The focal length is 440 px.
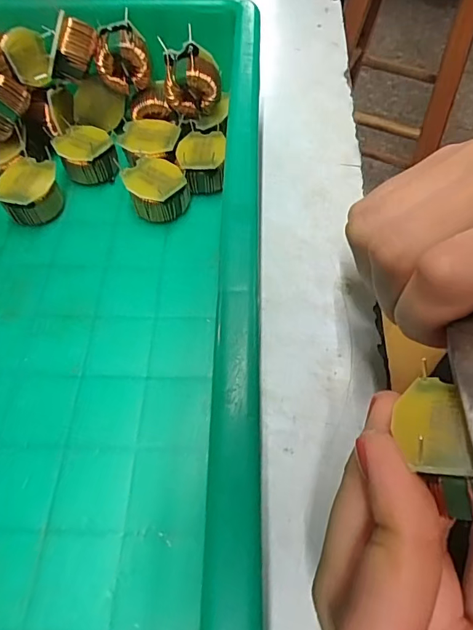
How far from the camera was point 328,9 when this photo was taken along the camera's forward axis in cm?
33.1

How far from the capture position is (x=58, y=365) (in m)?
0.178

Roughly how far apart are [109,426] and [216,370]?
74 mm

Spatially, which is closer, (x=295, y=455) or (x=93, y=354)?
(x=295, y=455)

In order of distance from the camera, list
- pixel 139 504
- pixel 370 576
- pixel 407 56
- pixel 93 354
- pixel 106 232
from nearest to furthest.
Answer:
pixel 370 576 < pixel 139 504 < pixel 93 354 < pixel 106 232 < pixel 407 56

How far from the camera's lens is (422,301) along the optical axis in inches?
4.60

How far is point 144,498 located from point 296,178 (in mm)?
173

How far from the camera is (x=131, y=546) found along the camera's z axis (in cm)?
14.3

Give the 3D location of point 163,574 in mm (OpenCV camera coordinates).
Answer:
(-23, 81, 138)

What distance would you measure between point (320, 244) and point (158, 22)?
14.1 cm

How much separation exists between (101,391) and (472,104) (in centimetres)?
170.0

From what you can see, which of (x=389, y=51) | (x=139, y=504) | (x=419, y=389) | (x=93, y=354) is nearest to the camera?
(x=419, y=389)

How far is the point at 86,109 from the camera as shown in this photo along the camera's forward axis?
0.788ft

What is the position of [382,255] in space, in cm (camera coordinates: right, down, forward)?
(4.3, -1.8, 12.9)

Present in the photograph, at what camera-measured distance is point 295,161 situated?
9.58 inches

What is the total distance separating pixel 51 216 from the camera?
0.215m

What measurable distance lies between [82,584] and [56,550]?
0.045 ft

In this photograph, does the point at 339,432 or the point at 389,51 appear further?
the point at 389,51

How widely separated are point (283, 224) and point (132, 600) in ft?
0.546

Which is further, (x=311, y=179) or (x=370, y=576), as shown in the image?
(x=311, y=179)

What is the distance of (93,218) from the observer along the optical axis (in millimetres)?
221

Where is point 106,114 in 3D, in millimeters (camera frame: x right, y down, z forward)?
(-74, -113, 244)

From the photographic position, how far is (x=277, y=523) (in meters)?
0.147
